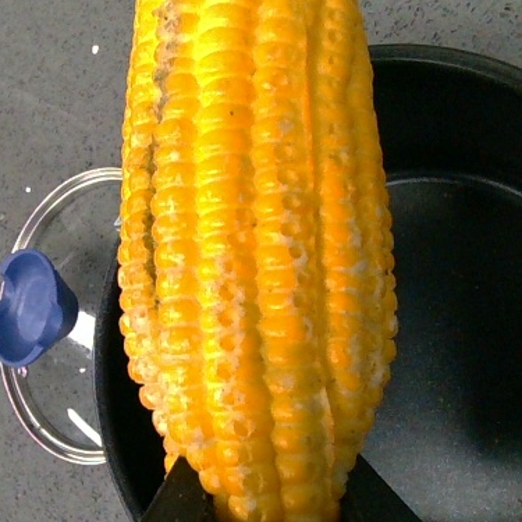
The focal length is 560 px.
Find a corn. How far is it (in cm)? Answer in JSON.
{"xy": [256, 281], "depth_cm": 7.9}
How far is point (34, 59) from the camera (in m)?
0.395
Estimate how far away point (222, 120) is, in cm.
8.2
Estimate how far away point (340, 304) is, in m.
0.080
